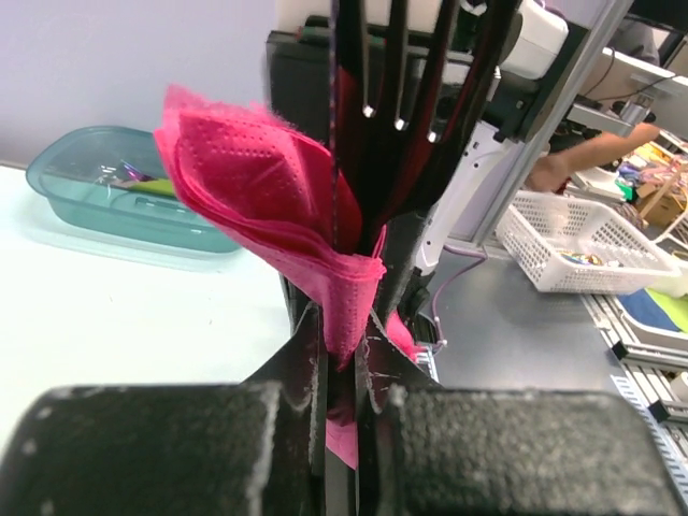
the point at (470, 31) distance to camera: 23 centimetres
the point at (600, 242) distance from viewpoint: 107 centimetres
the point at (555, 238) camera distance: 107 centimetres
